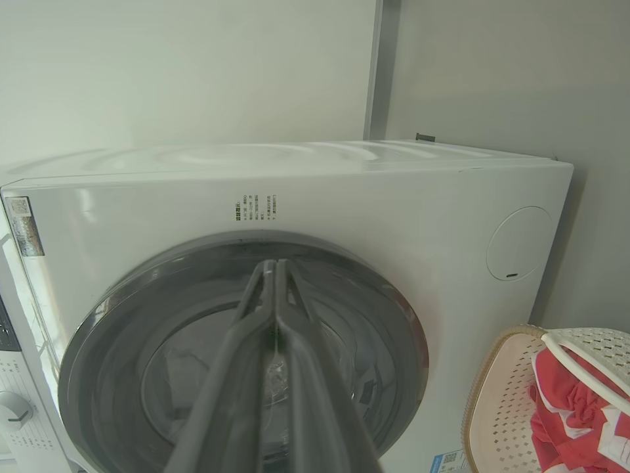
Q1. what is the distance from camera to the point at (377, 31) minus the distance to the point at (350, 273)
Tell me briefly.
A1. The point at (377, 31) is 19.3 inches farther back.

Q2. camera to the point at (401, 378) longer than camera to the point at (191, 94)?
A2. No.

Q3. Checking: how far is the point at (203, 69) from my camera right now? Tell me briefly.
A3. It's about 31.8 inches away.

Q4. How much is the distance from the point at (203, 69) to the point at (191, 94)? Tell me briefly.
A4. About 2.6 inches apart.

Q5. From the point at (377, 31), how far is the point at (350, 273)? Tell me briefly.
A5. It comes to 30.1 inches.

Q6. Of the point at (390, 74) and the point at (155, 38), which has the smaller depth? Tell me briefly.
A6. That would be the point at (155, 38).

